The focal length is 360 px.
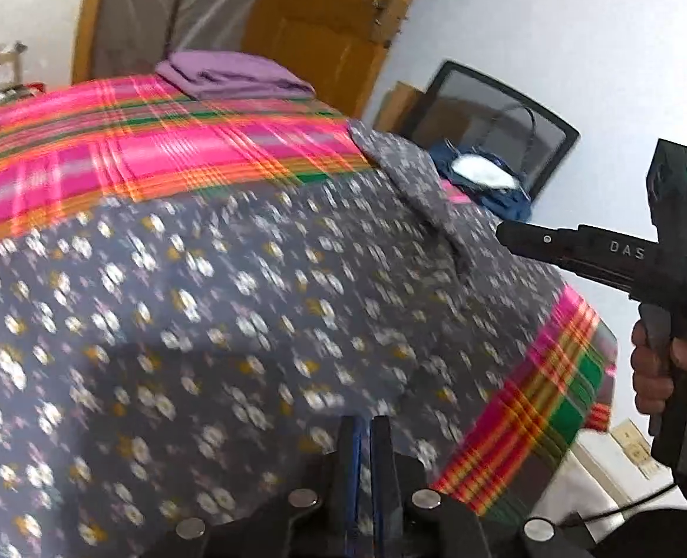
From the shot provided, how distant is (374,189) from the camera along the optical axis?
0.32 m

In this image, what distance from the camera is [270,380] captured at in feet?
0.49

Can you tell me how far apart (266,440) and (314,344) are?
0.06 metres

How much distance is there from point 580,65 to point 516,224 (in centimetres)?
90.4

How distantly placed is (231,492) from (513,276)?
28.9 cm

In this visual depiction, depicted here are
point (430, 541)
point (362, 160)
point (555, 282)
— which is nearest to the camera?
point (430, 541)

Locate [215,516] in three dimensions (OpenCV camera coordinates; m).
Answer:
(-0.047, 0.081, 0.100)

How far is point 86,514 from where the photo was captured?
8.2 centimetres

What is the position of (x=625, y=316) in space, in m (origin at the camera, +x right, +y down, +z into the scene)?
(0.800, 0.076, 0.793)

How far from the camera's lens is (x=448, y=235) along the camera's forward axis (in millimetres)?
308

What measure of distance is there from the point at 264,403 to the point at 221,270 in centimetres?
7.7

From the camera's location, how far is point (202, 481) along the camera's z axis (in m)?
0.11

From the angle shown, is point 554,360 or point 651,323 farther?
point 554,360

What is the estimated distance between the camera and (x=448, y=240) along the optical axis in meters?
0.30

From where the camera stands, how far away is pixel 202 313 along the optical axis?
163 millimetres

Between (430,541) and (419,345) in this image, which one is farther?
(419,345)

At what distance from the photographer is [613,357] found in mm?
285

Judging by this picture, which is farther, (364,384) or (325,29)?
(325,29)

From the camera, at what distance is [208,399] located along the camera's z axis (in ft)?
0.44

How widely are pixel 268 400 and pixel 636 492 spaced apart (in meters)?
1.38

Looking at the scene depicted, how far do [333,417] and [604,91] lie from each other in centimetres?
104.8

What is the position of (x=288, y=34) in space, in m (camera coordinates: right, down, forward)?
(-0.230, -0.978, 1.178)

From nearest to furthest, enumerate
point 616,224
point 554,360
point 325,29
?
point 554,360 < point 616,224 < point 325,29
